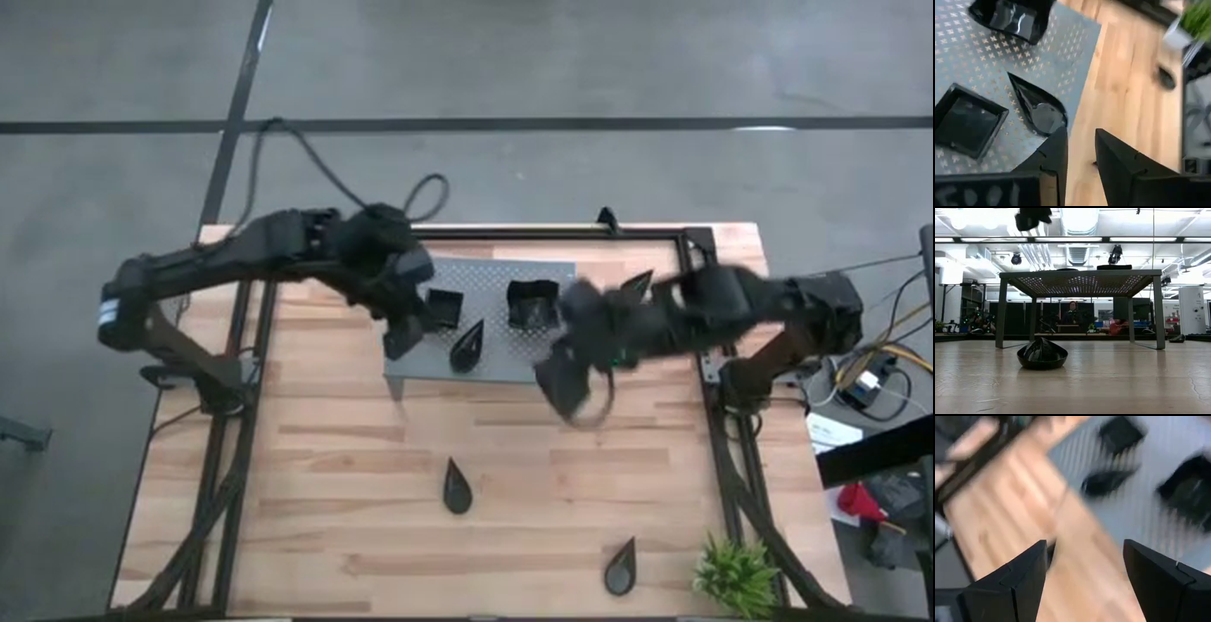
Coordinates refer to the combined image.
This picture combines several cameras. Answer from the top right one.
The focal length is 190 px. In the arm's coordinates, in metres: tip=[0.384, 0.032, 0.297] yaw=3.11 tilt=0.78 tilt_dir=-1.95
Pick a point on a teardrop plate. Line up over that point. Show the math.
Teardrop plate: at (1036, 107)
Going straight down, the gripper lands at: (1040, 157)
Gap right in the picture: about -0.010 m
Gap up in the picture: about 0.058 m
Picture right, in the arm's axes = (cos(yaw), sin(yaw)) = (cos(3.11), sin(3.11)) = (-1.000, 0.032)
Picture up, in the arm's axes = (-sin(yaw), cos(yaw)) = (-0.032, -1.000)
Move = gap right * picture right + gap up * picture up = -0.010 * (-1.000, 0.032) + 0.058 * (-0.032, -1.000) = (0.008, -0.058) m
Goal = tip + move = (0.384, 0.032) + (0.008, -0.058) = (0.392, -0.026) m
Distance to move = sqrt(0.008^2 + (-0.058)^2) = 0.059 m
Lined up already (within 0.02 m)? 0.059 >= 0.02, so no
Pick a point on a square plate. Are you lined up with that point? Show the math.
Square plate: at (961, 121)
Going straight down, the gripper lands at: (1040, 157)
Gap right in the picture: about -0.088 m
Gap up in the picture: about 0.031 m
Picture right, in the arm's axes = (cos(yaw), sin(yaw)) = (cos(3.11), sin(3.11)) = (-1.000, 0.032)
Picture up, in the arm's axes = (-sin(yaw), cos(yaw)) = (-0.032, -1.000)
Move = gap right * picture right + gap up * picture up = -0.088 * (-1.000, 0.032) + 0.031 * (-0.032, -1.000) = (0.087, -0.034) m
Goal = tip + move = (0.384, 0.032) + (0.087, -0.034) = (0.471, -0.002) m
Distance to move = sqrt(0.087^2 + (-0.034)^2) = 0.093 m
Lined up (within 0.02 m)? 0.093 >= 0.02, so no
